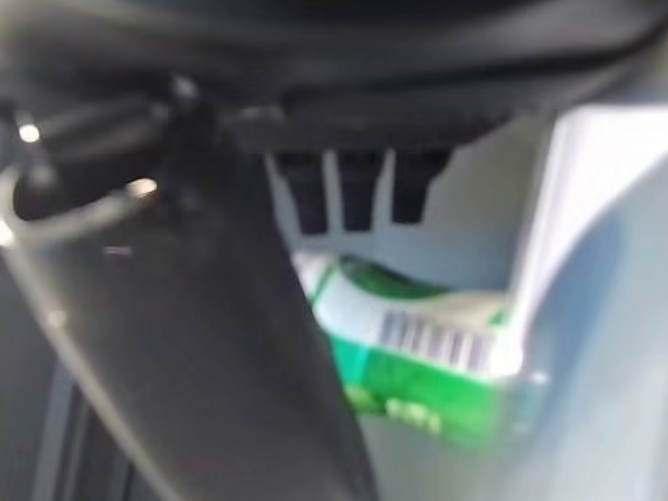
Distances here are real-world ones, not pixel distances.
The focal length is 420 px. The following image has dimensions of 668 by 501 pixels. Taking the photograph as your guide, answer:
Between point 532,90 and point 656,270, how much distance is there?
7.2cm

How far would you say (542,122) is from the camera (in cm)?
14.0

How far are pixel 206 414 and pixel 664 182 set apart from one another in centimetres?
11.1

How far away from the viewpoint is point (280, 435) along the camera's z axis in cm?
6.5

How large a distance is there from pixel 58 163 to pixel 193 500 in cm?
5.2

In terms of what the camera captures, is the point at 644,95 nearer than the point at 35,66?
No

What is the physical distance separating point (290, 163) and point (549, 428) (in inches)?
3.94

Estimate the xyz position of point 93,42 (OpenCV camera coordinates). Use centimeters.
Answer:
(-2.7, -2.3, 4.7)

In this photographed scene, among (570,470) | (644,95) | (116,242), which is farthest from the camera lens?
(570,470)

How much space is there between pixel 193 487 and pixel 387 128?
0.063m

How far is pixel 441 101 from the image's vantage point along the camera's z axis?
60mm

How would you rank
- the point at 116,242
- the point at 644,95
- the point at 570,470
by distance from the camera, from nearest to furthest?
1. the point at 116,242
2. the point at 644,95
3. the point at 570,470

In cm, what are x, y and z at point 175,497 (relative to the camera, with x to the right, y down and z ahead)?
(-2.4, 3.8, 6.6)

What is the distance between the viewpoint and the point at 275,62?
0.051 metres

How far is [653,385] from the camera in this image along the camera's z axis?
0.100 meters

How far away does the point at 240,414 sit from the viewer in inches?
2.41

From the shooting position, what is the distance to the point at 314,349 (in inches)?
2.68

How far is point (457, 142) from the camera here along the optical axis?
0.246 feet

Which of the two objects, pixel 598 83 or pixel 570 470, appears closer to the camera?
pixel 598 83

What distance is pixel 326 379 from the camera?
70 millimetres

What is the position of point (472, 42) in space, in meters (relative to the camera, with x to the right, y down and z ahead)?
(0.017, -0.025, 0.049)

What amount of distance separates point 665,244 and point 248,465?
106mm

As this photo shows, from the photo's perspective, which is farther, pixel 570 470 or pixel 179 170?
pixel 570 470
